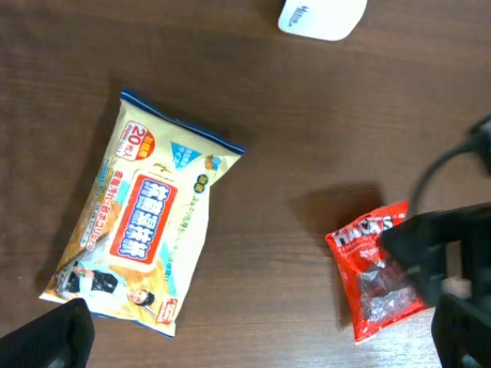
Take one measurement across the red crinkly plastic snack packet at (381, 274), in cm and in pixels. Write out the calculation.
True span: about 13.1 cm
Endpoints: (365, 214), (395, 321)
Span in pixels = sqrt((395 - 365)^2 + (321 - 214)^2) = 111 px
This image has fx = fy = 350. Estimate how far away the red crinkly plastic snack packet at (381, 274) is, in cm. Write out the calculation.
Depth = focal length * true span / span in pixels = 350 * 13.1 / 111 = 41.3 cm
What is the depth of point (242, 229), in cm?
40.4
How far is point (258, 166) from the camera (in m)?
0.411
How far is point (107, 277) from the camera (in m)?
0.338
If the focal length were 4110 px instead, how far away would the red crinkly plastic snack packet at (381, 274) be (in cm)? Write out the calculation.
Depth = focal length * true span / span in pixels = 4110 * 13.1 / 111 = 485.1 cm
